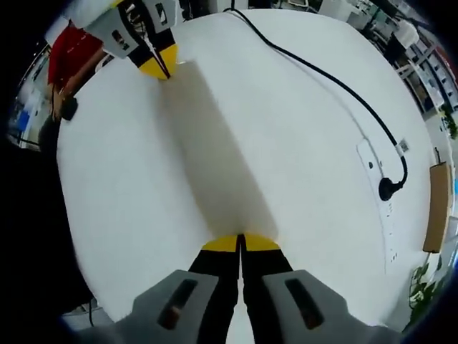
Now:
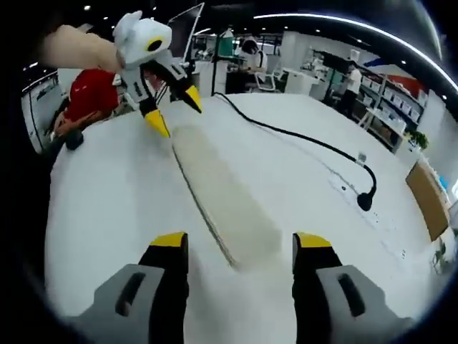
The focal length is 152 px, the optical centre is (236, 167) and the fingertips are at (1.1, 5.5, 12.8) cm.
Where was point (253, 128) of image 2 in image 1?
[276, 57]
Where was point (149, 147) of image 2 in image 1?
[146, 99]
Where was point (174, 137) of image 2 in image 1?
[172, 81]
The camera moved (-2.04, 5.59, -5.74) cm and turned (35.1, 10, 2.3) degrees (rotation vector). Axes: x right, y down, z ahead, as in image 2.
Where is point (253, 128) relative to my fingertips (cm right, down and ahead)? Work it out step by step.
Match in image 1: (276, 57)
Lens distortion: too large to triangulate
Estimated depth: about 34.4 cm
Right of the camera: about 3.9 cm
Down from the camera: about -9.1 cm
Offset = (right, down, depth) - fingertips = (3.9, -9.1, 34.4) - (1.1, 5.5, 12.8) = (2.8, -14.6, 21.6) cm
If I closed now, would that point be between the fingertips? no
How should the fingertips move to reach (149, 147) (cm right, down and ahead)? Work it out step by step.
Match in image 1: (146, 99)
Lens distortion: too large to triangulate
Estimated depth: about 25.4 cm
Right of the camera: about -16.8 cm
Down from the camera: about -3.9 cm
Offset = (right, down, depth) - fingertips = (-16.8, -3.9, 25.4) - (1.1, 5.5, 12.8) = (-17.9, -9.4, 12.6) cm
If I closed now, would that point be between the fingertips? no
